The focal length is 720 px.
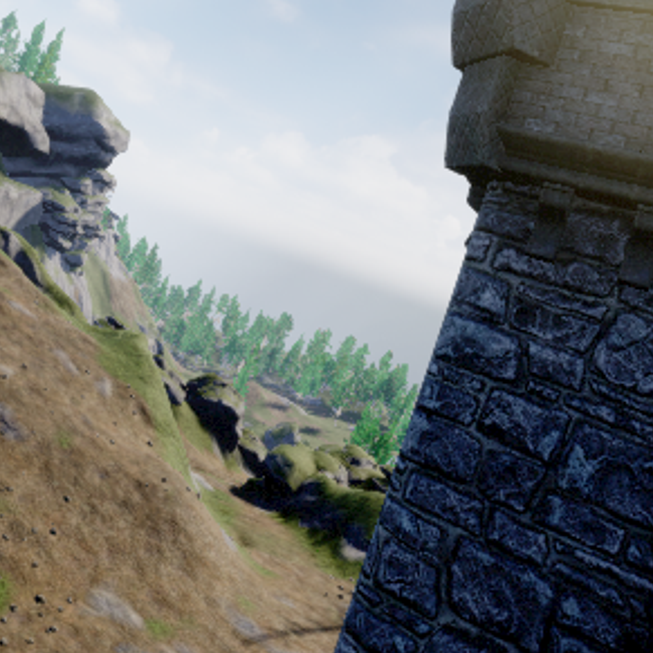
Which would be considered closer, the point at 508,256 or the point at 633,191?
the point at 633,191

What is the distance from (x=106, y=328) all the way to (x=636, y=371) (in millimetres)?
44363

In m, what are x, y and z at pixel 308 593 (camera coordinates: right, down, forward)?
(-0.92, 11.06, 33.77)

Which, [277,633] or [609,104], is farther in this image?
[277,633]

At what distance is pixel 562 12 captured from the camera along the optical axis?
800 cm

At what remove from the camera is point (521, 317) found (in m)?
8.53

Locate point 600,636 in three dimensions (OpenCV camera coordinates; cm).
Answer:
(270, 297, 810)

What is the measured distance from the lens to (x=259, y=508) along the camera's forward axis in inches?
1824

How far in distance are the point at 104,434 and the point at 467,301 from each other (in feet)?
91.4

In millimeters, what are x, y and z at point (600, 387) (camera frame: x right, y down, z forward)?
(2922, 555, 8197)

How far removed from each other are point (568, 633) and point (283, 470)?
4112 centimetres

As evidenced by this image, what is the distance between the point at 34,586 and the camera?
78.2 feet

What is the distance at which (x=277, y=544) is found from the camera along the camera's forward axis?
130 ft

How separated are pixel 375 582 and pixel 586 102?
236 inches

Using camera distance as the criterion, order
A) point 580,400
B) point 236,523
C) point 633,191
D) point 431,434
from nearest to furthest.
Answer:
point 633,191 → point 580,400 → point 431,434 → point 236,523

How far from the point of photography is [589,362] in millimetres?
8250

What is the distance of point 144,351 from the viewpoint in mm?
44522

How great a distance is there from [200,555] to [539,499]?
23.8 metres

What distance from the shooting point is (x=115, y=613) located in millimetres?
24502

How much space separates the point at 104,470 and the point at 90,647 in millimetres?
9270

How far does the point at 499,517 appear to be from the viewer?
8520 millimetres

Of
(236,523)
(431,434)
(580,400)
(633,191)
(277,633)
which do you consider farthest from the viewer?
(236,523)

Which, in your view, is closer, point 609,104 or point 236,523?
point 609,104
